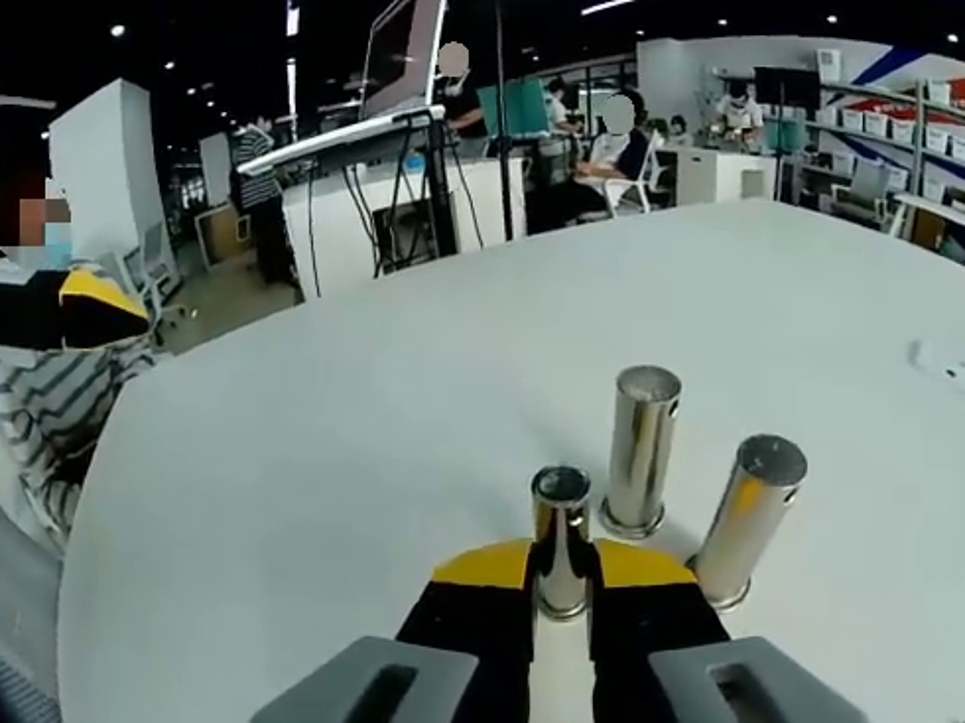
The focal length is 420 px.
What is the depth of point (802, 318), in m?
0.292
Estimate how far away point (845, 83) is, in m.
3.072
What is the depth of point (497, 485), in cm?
17.1
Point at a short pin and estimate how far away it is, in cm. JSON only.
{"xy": [560, 509], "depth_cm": 9.2}
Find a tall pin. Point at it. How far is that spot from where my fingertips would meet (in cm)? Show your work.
Where the fingertips would meet: pixel (552, 547), depth ≈ 12.5 cm
Tall pin: pixel (643, 446), depth ≈ 12.4 cm
Forward = object depth − fingertip depth = 12.4 − 12.5 = -0.1 cm
Right of the fingertips ≈ 2.8 cm
Down from the fingertips ≈ -3.4 cm
Total distance = √(forward² + right² + down²) = √((-0.1)² + 2.8² + (-3.4)²) = 4.4 cm
